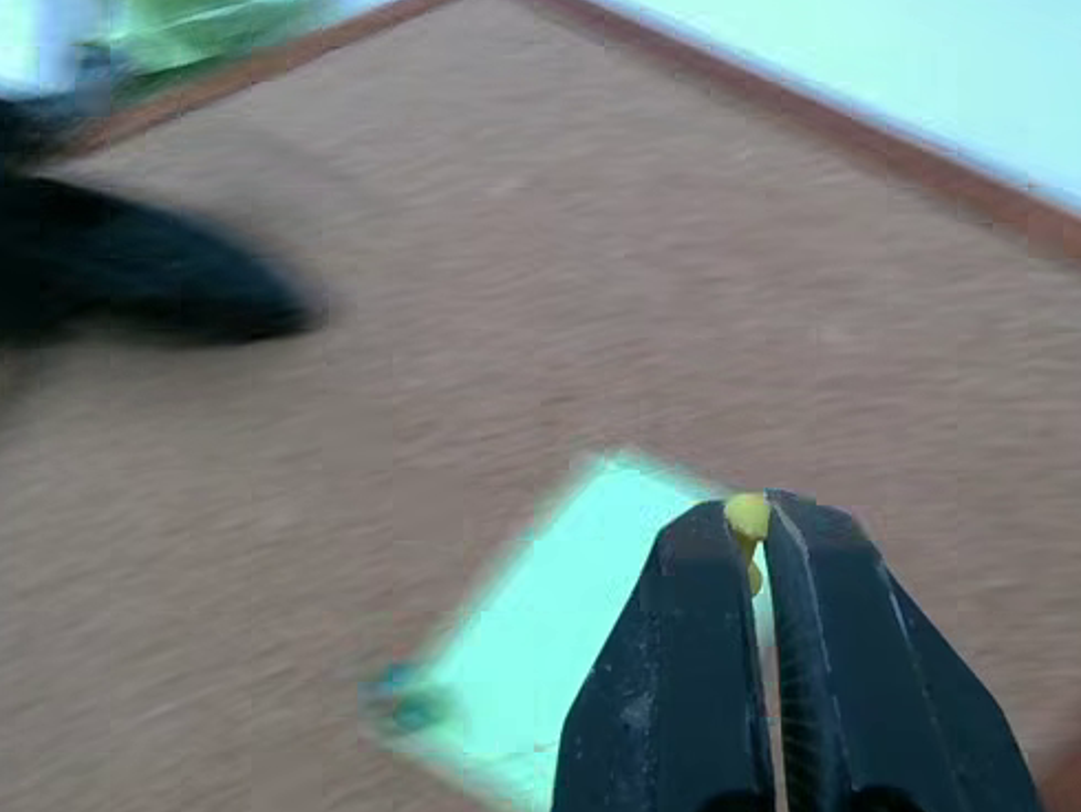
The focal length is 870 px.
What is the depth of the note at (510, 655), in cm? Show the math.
Actual size ≈ 7.3 cm
Edges: (448, 782), (609, 457)
Size in the image = √((609 − 448)² + (782 − 457)²) = 363 px
Depth = focal length × actual size ÷ size in the image = 870 × 7.3 ÷ 363 = 17.5 cm
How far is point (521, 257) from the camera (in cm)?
24.0
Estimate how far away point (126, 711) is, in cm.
16.2
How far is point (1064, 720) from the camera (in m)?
0.143
